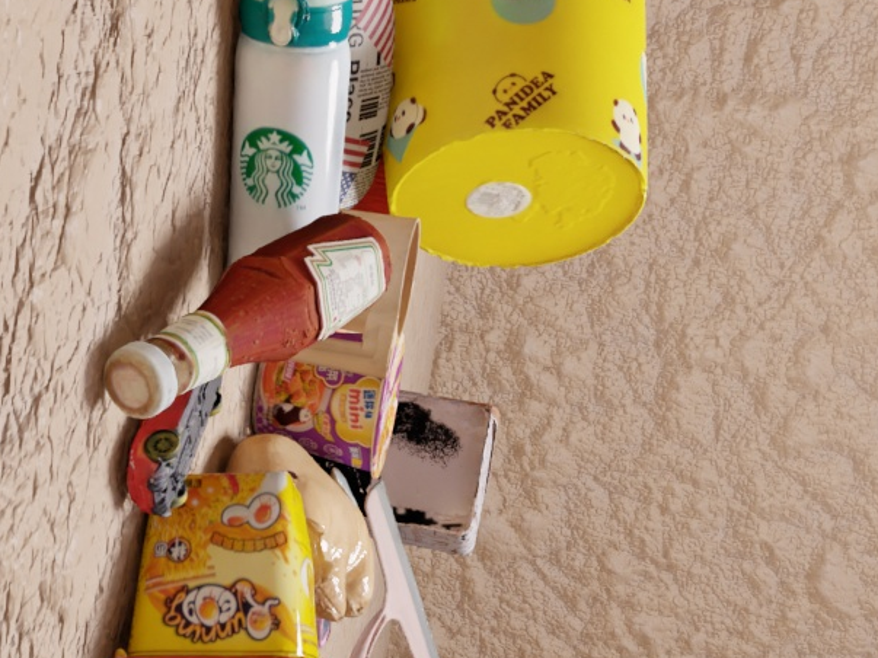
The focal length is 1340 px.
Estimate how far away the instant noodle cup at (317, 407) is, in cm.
100.1
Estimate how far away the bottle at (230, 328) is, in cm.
67.9
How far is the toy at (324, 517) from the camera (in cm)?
89.9
